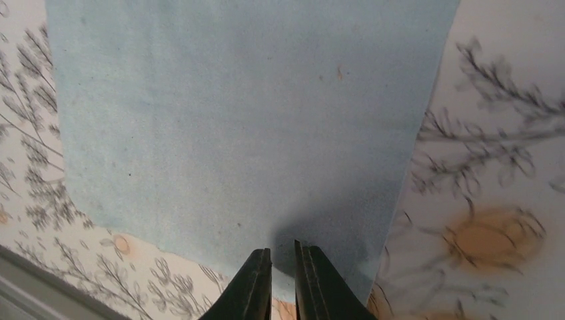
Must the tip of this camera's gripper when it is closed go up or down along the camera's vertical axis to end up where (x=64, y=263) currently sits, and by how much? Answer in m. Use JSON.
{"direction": "down", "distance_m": 0.021}

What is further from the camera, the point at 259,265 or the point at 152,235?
the point at 152,235

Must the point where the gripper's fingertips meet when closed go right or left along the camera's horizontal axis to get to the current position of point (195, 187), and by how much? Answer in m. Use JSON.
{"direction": "left", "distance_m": 0.034}

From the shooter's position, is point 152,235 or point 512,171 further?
point 152,235

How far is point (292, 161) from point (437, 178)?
4.0cm

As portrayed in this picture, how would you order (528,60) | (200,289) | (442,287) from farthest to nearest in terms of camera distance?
(200,289), (442,287), (528,60)

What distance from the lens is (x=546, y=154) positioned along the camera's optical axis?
0.215 ft

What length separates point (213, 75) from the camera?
9.1cm

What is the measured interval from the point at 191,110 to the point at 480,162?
3.41 inches

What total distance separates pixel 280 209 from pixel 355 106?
0.04 meters

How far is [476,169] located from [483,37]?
3.1 cm

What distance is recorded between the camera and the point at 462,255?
0.08 m

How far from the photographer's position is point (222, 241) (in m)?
0.11

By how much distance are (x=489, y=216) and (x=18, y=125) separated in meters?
0.19

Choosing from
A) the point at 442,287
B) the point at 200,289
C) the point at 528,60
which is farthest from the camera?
the point at 200,289

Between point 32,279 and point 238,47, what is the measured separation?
19.1 cm

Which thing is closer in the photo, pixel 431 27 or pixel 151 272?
pixel 431 27

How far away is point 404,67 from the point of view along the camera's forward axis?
7.1cm

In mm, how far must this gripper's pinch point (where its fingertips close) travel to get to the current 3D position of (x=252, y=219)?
20

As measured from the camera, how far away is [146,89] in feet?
0.34

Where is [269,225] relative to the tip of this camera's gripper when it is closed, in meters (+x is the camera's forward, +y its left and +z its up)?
(0.003, 0.007, 0.012)

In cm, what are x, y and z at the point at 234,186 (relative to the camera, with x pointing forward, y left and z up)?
(9.9, 1.7, -0.8)

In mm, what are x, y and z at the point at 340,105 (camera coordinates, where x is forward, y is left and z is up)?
(79, -16, 16)

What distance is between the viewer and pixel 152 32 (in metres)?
0.10

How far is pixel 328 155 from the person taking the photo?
0.08 m

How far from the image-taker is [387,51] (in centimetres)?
7.2

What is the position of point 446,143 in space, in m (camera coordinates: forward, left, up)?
(0.072, -0.041, 0.005)
